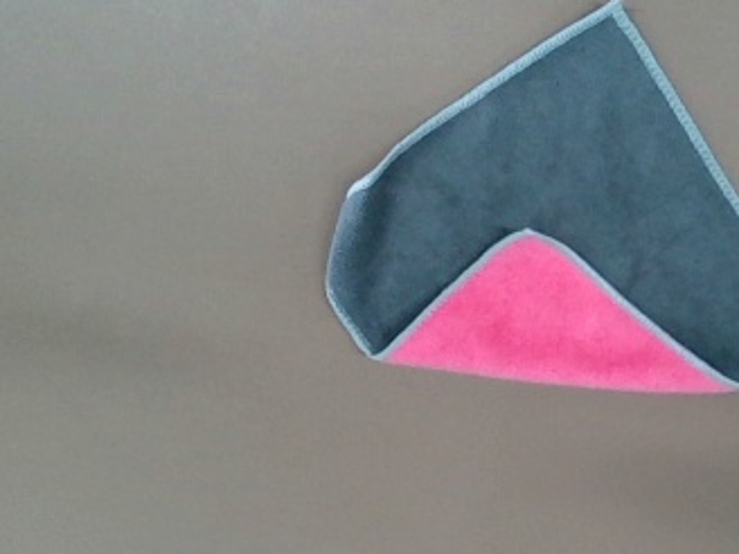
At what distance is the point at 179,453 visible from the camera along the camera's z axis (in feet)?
1.933

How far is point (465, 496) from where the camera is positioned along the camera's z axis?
1.809 ft

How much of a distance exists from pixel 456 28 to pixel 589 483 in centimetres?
28.6

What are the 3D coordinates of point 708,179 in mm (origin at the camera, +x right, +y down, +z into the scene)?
(195, -57, 483)

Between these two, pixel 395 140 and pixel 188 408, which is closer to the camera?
pixel 395 140

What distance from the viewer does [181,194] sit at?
1.814ft

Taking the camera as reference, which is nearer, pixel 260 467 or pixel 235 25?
pixel 235 25

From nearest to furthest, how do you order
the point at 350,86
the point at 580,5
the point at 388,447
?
the point at 580,5 < the point at 350,86 < the point at 388,447

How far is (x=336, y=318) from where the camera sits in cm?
54.7

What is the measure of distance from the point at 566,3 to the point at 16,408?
43.3 cm

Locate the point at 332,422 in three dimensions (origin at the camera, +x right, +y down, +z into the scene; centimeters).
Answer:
(-2.2, 9.3, 56.1)

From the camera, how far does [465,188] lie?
51.6cm

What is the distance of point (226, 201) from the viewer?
1.797 ft

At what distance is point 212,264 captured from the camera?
55.7 cm

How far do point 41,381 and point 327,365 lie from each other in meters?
0.190

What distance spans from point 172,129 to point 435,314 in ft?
0.624

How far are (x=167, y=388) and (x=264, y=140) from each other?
0.172m

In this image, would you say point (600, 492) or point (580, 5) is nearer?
point (580, 5)

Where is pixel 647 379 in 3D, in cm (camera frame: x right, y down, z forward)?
(16.7, 6.2, 50.5)

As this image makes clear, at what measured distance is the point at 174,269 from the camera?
0.564 meters

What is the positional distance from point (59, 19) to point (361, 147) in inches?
7.47

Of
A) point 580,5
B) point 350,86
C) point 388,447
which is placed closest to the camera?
point 580,5

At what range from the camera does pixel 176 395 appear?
1.905ft
